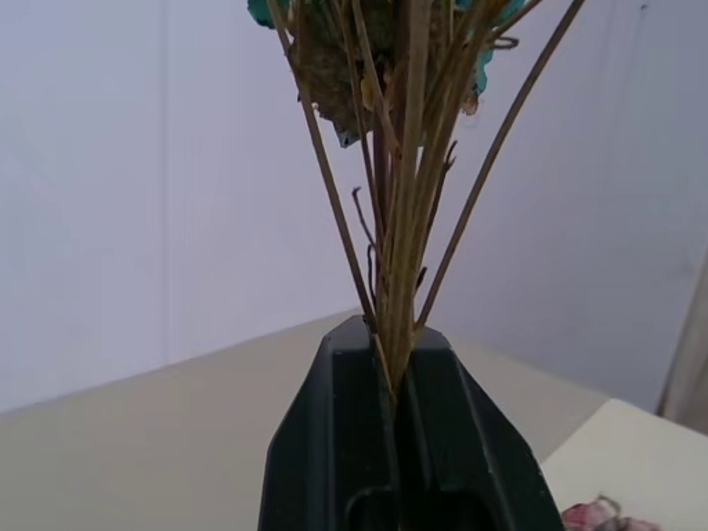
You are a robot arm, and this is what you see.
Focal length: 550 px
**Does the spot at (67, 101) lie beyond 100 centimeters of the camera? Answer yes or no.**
No

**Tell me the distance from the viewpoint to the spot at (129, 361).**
61.6 centimeters or so.

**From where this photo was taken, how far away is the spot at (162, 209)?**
Looks like 61.2 centimeters.

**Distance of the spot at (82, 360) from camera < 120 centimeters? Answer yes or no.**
Yes

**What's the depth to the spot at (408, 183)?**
Looks like 7.4 centimeters.

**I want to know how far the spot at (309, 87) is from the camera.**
Maybe 9.2 centimeters.

